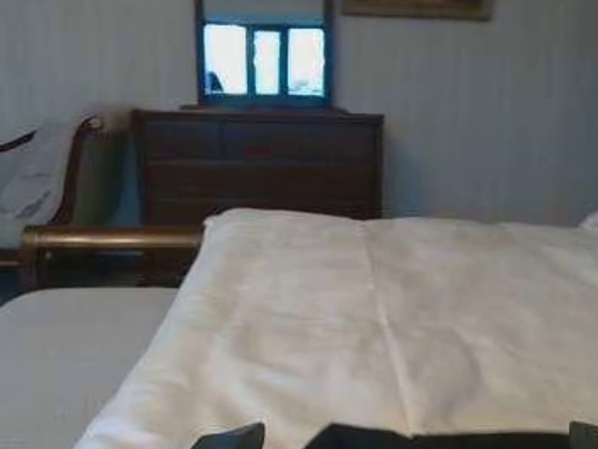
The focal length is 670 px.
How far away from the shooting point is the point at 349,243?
53.31 inches

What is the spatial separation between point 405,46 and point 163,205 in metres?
1.524

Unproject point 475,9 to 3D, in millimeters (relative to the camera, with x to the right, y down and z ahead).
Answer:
(944, -1144, 3584)

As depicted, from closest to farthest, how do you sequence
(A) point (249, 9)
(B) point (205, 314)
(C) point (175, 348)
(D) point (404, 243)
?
(C) point (175, 348)
(B) point (205, 314)
(D) point (404, 243)
(A) point (249, 9)

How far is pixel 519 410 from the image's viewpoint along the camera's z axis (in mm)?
613

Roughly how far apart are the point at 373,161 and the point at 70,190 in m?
1.354

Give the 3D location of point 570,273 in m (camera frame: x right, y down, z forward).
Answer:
(0.481, 0.086, 1.138)

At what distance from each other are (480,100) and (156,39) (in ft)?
5.685

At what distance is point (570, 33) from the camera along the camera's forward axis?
3.610 m

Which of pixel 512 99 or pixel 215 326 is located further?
pixel 512 99

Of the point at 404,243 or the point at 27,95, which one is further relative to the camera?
the point at 27,95

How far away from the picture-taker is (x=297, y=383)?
2.220 feet

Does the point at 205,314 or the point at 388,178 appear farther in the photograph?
the point at 388,178

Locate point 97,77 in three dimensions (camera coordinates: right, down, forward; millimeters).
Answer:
(-1018, -746, 3661)

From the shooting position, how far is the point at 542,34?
11.847ft

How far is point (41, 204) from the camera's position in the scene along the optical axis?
3082 mm

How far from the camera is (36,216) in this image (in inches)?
121.35

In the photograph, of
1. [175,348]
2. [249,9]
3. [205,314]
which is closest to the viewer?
[175,348]

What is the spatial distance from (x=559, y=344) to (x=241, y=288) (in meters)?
0.505

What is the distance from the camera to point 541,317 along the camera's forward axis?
2.930 ft

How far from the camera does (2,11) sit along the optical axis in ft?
11.852

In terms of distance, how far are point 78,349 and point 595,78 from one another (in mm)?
3310

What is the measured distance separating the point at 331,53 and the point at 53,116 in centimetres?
147.3
